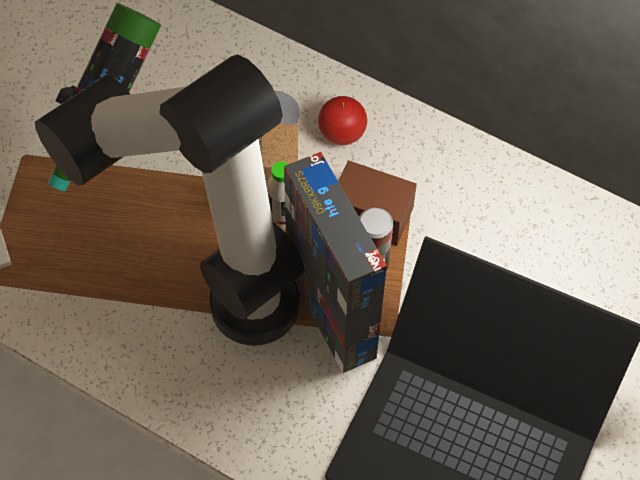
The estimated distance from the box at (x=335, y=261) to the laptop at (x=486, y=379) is thirty-four centimetres.
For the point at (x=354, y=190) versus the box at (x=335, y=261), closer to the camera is the box at (x=335, y=261).
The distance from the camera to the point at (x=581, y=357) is one hundred eighty-four centimetres.
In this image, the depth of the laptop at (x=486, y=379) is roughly one hundred ninety-one centimetres.
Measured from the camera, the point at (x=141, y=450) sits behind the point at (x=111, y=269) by forty-nine centimetres.
